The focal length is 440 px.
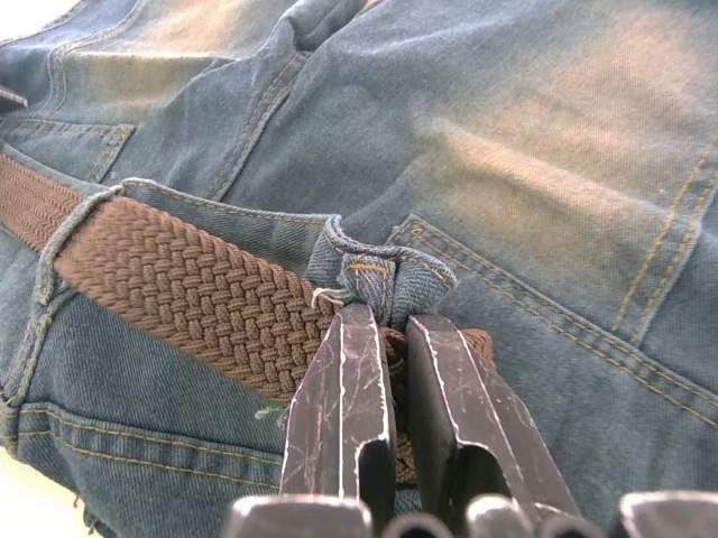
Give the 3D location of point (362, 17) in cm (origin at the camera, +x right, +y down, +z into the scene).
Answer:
(0.2, -14.1, 24.6)

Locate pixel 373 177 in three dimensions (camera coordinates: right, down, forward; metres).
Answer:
(0.006, -0.038, 0.187)

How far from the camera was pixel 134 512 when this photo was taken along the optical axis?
0.411ft

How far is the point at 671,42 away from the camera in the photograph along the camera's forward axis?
0.197 metres

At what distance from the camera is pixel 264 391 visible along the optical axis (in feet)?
0.352

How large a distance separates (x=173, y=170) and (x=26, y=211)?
62 mm

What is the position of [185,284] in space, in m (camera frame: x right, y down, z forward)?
(-0.047, 0.005, 0.120)

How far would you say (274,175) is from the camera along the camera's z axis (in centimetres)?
19.8

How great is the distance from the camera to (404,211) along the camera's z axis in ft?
0.574

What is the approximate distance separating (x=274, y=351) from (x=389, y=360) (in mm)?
31

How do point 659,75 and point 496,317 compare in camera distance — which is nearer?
point 496,317

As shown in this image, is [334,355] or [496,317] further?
[496,317]

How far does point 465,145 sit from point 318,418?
0.153m

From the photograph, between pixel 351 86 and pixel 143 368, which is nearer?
pixel 143 368

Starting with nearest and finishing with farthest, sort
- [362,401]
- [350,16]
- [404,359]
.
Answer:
1. [362,401]
2. [404,359]
3. [350,16]

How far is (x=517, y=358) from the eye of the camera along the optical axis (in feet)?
0.458

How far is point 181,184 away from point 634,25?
0.740 ft

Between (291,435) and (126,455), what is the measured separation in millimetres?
96

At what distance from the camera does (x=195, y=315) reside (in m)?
0.116

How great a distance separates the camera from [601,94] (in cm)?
19.0

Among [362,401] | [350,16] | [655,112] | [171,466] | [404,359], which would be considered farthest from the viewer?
[350,16]

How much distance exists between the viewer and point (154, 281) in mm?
122

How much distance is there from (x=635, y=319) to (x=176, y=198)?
0.564 feet
